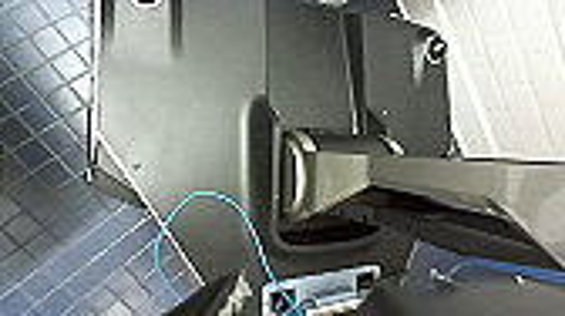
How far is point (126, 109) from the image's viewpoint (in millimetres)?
379

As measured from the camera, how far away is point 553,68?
76.6cm

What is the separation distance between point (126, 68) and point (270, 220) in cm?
27.2

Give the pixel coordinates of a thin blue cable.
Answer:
[206,193]

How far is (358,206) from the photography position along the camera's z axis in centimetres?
32.3

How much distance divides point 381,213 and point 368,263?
25.8 centimetres

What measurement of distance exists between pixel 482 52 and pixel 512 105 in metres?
0.183

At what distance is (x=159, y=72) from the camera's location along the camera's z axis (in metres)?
0.398

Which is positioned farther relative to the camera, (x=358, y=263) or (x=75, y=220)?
(x=75, y=220)

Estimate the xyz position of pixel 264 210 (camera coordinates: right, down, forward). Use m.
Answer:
(-0.020, 0.062, 0.423)

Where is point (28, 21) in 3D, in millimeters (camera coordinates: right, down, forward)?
(-485, -281, 581)

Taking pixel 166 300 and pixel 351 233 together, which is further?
pixel 166 300

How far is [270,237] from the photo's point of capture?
431 millimetres

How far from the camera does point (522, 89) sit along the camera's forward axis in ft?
2.750

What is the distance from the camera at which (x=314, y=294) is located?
0.471m

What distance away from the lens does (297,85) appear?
519mm

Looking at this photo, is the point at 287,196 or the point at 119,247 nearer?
the point at 287,196

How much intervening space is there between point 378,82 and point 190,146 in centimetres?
36.3
